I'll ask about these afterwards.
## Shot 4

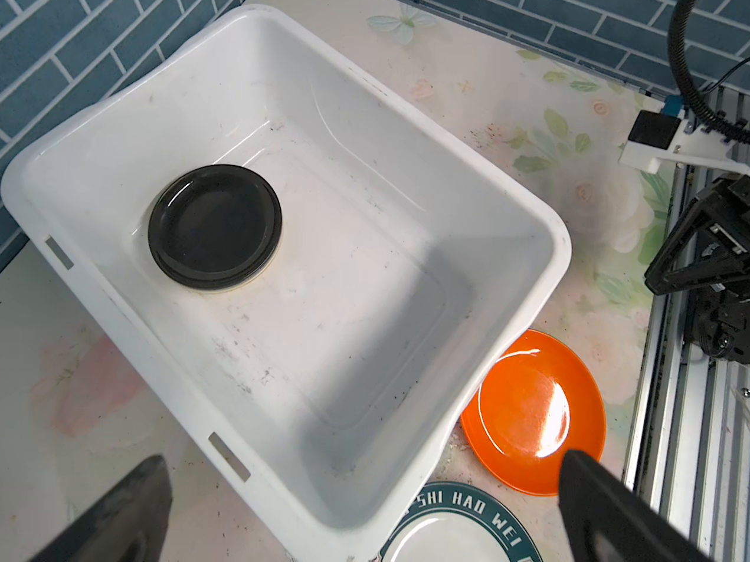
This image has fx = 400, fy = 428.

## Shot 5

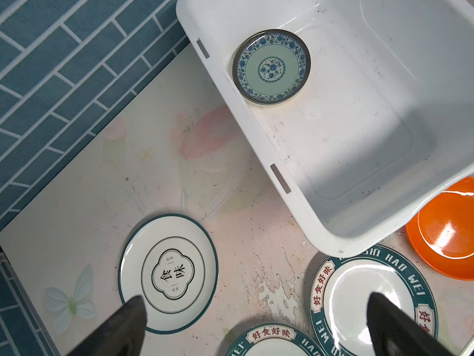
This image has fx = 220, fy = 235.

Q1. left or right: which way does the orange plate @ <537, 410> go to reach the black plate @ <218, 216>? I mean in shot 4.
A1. left

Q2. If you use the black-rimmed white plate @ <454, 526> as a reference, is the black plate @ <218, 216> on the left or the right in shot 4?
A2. left

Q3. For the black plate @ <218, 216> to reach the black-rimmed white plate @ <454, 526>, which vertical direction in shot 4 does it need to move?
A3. down

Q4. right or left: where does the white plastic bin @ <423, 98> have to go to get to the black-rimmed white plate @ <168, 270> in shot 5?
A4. left

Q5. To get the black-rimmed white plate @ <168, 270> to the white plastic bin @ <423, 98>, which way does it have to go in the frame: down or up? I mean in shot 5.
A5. up

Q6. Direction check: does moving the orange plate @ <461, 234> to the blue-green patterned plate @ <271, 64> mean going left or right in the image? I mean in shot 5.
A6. left

